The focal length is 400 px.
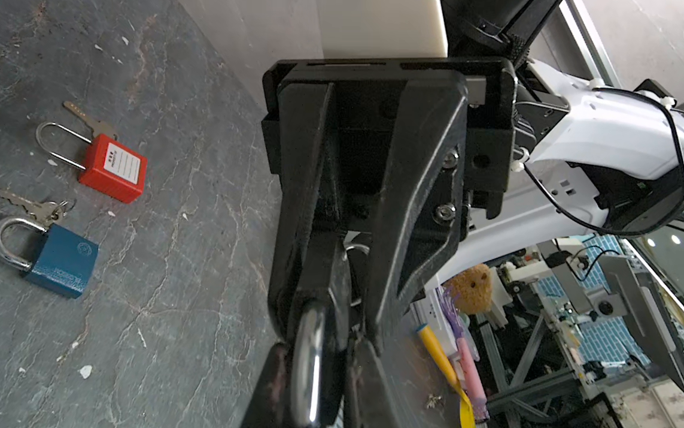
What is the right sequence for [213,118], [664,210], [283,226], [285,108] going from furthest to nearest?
[213,118], [664,210], [285,108], [283,226]

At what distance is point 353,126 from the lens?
14.4cm

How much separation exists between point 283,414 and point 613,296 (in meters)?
0.898

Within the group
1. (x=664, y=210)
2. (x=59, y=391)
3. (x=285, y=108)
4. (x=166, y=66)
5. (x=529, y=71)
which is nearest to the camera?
(x=285, y=108)

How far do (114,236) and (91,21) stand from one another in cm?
23.2

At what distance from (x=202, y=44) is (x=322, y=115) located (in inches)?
20.78

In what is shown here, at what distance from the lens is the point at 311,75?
0.483 feet

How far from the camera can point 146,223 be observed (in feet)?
1.153

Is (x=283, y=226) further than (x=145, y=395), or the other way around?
(x=145, y=395)

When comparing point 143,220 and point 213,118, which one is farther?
point 213,118

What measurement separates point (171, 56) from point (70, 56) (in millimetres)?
158

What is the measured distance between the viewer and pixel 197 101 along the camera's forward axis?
0.497 metres

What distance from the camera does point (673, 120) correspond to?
1.122ft

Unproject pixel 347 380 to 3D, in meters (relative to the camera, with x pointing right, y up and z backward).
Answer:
(0.001, -0.029, -0.085)

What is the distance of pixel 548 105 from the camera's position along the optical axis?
0.862 feet

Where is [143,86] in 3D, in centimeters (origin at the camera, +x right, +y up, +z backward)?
(-22.0, 13.2, -41.7)

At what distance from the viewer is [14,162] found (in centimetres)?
27.0

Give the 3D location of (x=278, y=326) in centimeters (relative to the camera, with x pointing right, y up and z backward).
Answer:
(-1.6, -2.6, -10.7)

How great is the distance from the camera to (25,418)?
232mm

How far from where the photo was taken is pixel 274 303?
0.106 metres

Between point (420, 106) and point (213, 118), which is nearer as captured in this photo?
point (420, 106)

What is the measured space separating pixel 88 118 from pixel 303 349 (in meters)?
0.344

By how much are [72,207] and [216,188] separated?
0.174 metres
